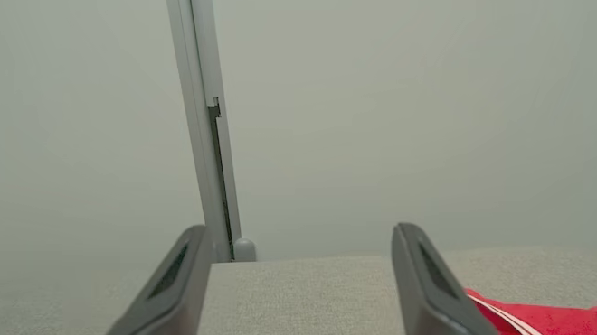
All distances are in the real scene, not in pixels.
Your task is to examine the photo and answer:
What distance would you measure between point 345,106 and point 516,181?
319mm

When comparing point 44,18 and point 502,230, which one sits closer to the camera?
point 44,18

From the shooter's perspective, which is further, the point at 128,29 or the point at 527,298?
the point at 128,29

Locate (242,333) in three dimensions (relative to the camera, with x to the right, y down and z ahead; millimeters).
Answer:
(-44, 130, 339)

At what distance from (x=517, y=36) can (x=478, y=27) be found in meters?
0.062

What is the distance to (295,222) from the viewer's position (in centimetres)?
79.4

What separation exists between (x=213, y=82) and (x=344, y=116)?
219 millimetres

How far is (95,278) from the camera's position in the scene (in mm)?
458

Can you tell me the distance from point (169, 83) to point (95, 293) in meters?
0.400

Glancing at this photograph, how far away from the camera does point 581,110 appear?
0.721 metres

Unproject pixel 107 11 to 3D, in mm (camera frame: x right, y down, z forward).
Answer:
(-295, -241, 698)

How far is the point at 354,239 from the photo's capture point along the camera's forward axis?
0.800 m

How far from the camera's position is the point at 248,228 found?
0.801m

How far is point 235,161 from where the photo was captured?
0.764 meters

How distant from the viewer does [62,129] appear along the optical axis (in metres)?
0.750

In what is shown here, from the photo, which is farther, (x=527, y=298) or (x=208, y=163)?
(x=208, y=163)

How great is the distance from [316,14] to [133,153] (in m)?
0.378

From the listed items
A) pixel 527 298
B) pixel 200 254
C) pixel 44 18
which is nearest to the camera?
pixel 200 254

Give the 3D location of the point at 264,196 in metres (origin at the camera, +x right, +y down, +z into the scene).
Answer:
(-0.060, 0.052, 0.781)

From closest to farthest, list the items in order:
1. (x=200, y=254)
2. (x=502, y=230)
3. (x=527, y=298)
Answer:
(x=200, y=254), (x=527, y=298), (x=502, y=230)

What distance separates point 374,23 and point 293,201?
1.045 ft

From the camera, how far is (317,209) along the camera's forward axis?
78.6 cm

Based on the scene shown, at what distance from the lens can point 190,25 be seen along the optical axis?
27.83 inches
